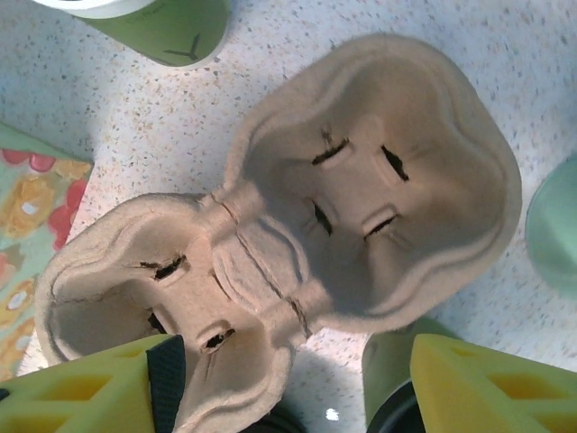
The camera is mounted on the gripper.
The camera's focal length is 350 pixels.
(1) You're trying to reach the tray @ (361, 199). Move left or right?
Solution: Right
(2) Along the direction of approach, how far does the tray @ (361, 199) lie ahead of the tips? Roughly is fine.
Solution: 10 cm
